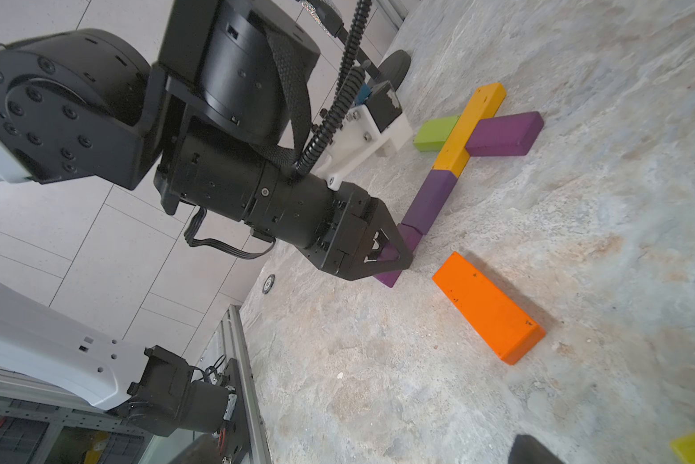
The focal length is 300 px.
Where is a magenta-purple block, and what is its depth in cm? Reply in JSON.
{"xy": [410, 235], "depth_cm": 29.7}
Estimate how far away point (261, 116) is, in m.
0.183
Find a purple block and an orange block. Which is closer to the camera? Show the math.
Purple block: at (502, 135), depth: about 25.8 cm
Orange block: at (505, 326), depth: about 18.8 cm
Comparison: 18.8 < 25.8
Closer: orange block
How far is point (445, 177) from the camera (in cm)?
29.5
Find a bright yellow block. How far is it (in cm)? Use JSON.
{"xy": [488, 98], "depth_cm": 29.3}
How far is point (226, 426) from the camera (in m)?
0.439
